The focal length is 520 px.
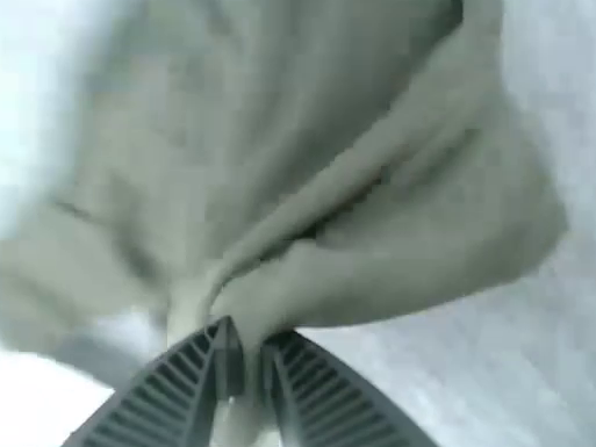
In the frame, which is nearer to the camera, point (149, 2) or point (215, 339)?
point (215, 339)

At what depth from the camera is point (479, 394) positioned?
22.0 cm

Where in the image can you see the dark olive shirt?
(360, 184)

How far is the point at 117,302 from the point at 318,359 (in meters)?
0.120

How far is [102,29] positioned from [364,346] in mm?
187

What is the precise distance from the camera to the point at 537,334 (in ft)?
0.701

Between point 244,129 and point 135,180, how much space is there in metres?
0.047

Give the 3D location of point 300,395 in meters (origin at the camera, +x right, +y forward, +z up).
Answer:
(0.000, 0.087, -0.029)

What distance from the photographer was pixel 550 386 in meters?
0.214

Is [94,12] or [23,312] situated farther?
[94,12]

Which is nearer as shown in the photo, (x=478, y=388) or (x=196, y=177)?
(x=196, y=177)

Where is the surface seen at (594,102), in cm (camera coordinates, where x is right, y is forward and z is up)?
(11.1, 20.5, 4.5)

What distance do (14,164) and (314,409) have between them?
0.770 ft

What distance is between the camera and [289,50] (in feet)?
0.570

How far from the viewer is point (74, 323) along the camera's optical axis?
0.200 metres

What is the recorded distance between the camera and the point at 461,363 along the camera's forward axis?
221mm

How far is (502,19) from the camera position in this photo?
19.4cm

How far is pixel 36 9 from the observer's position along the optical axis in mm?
248
